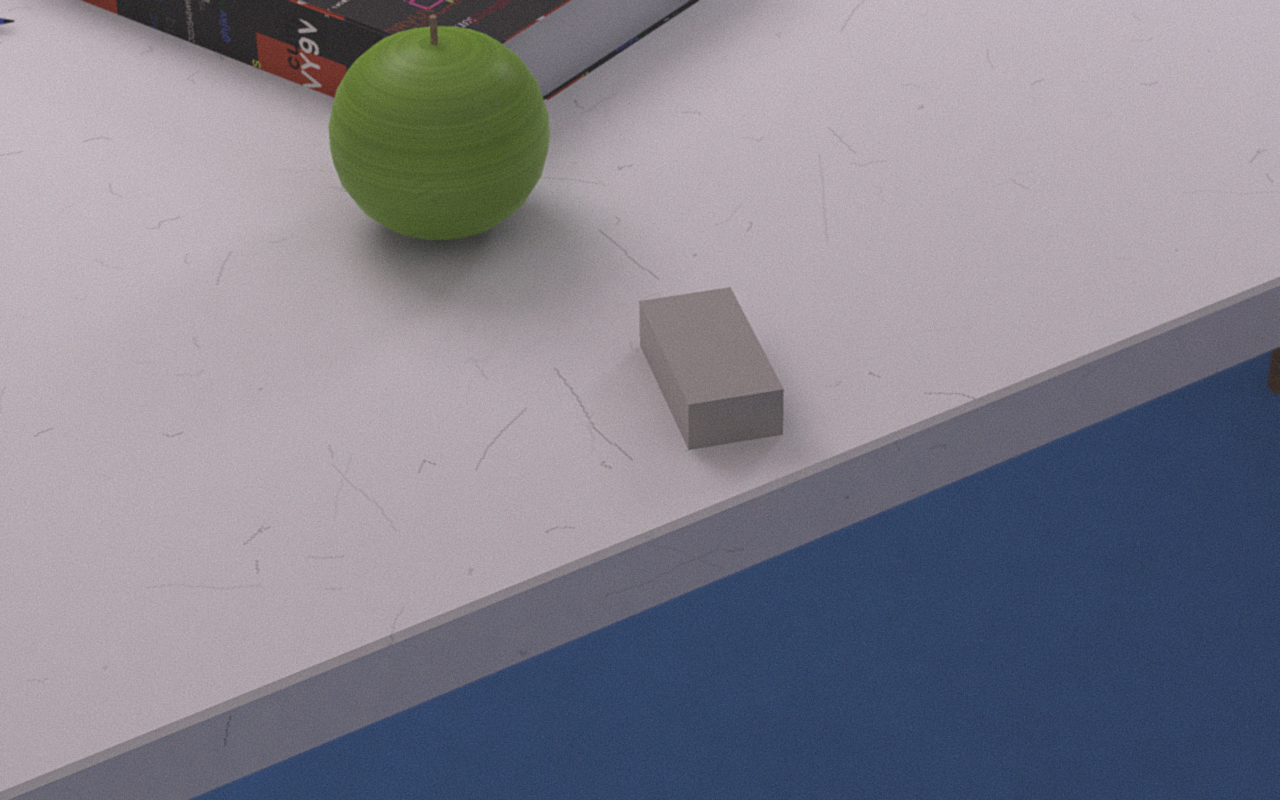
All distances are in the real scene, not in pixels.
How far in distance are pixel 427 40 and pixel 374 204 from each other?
0.190 feet

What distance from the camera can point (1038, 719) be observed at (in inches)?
91.47

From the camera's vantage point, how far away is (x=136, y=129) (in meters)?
1.17

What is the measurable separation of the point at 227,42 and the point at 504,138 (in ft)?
0.61

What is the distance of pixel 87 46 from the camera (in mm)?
1222

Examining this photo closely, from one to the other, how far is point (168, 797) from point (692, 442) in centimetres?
20.2

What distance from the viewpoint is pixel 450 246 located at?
3.618ft

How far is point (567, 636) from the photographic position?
970 millimetres

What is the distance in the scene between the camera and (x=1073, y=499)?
2539 millimetres

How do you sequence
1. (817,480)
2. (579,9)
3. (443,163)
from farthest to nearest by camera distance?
1. (579,9)
2. (443,163)
3. (817,480)

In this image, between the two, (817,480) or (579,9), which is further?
(579,9)

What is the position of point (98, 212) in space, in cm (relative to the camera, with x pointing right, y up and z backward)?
(-18.9, 6.6, -112.4)

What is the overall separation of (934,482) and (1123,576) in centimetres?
145.8

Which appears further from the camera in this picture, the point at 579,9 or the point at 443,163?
the point at 579,9

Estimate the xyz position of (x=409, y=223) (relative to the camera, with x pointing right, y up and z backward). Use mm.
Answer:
(-77, 59, -1080)

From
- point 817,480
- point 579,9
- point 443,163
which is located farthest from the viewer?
point 579,9

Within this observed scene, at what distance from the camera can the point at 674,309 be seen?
3.403 ft

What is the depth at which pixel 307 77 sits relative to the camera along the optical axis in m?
1.19

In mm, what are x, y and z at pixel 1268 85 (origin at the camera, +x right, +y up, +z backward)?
(232, 116, -1187)

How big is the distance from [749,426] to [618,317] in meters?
0.08

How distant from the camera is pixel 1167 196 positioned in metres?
1.12

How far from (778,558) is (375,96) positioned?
1445mm

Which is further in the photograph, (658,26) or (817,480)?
(658,26)
